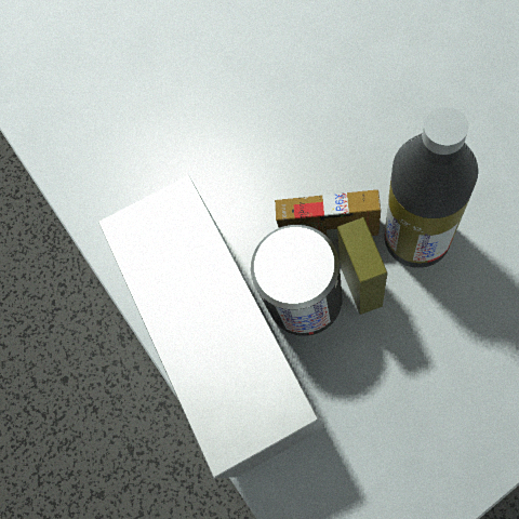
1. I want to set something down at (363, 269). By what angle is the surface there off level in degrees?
1
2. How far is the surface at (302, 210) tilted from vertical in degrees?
90
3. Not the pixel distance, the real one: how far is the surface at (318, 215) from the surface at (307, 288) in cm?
9.5
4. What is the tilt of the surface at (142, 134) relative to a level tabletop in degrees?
0
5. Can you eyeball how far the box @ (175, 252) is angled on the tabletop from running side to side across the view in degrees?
63
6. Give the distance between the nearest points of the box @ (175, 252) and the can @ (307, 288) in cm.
0.5
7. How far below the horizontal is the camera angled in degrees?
69
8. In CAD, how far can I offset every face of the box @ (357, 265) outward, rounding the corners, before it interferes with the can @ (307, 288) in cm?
0.8
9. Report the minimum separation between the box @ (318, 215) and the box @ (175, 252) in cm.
5.1
